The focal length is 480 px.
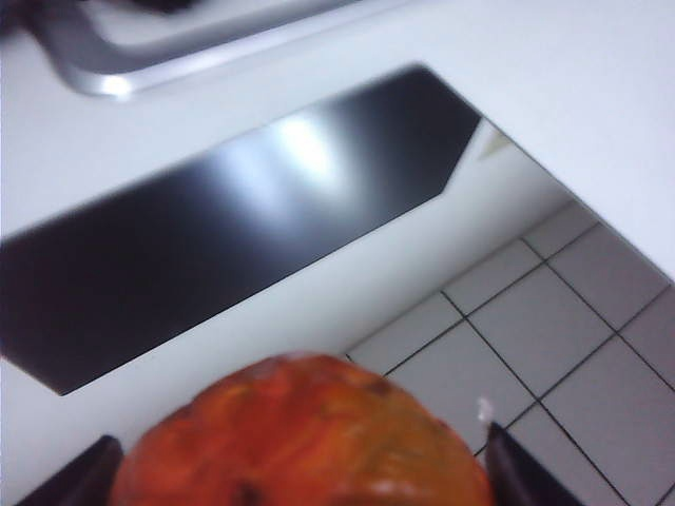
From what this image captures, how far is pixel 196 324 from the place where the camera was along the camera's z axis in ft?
0.504

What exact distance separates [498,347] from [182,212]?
1173 mm

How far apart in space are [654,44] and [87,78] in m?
0.294

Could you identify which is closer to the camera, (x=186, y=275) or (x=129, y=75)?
(x=186, y=275)

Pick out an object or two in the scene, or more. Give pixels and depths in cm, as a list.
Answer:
- orange (301, 436): 7.3 cm

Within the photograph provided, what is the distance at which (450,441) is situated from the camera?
0.085 meters

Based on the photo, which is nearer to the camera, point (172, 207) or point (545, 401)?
point (172, 207)

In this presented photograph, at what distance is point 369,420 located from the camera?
0.254 ft

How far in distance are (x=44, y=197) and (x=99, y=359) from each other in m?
0.071

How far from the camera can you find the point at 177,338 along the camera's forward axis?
151 millimetres

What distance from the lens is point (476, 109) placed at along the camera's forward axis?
22.5cm

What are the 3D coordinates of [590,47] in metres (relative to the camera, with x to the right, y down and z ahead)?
(0.132, -0.112, 0.261)

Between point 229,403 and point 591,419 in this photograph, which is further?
point 591,419

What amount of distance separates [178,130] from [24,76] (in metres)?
0.074

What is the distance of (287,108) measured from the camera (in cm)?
21.3

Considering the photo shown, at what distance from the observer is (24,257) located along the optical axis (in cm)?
15.9

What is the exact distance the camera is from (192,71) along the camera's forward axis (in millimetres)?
219

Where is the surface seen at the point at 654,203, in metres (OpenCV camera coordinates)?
(0.132, -0.022, 0.206)
